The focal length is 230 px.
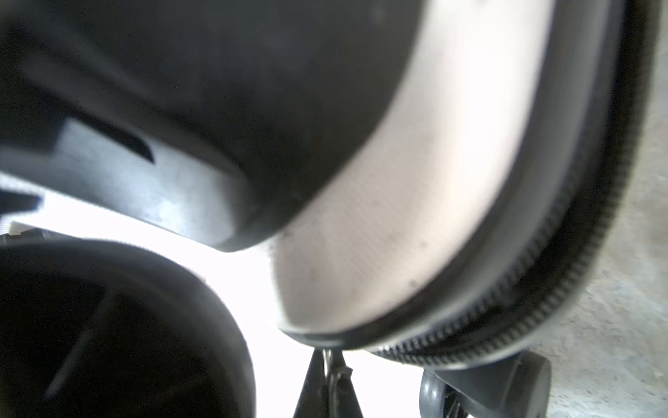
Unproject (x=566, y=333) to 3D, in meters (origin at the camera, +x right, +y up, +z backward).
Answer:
(0.127, -0.052, -0.121)

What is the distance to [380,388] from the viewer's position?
19.5 cm

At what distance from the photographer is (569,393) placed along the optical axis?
116 mm

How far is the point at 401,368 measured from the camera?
0.606ft

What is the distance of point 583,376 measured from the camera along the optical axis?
11.4 centimetres

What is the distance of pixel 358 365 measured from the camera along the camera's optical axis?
0.217 m

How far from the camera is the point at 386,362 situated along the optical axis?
19.6cm

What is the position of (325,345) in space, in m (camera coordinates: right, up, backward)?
(0.001, -0.038, -0.079)

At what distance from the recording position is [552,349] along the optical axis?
0.406ft

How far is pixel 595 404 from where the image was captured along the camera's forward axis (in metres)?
0.110

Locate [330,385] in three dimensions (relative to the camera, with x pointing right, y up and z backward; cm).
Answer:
(0.3, -4.6, -7.1)

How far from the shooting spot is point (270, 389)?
0.318 m
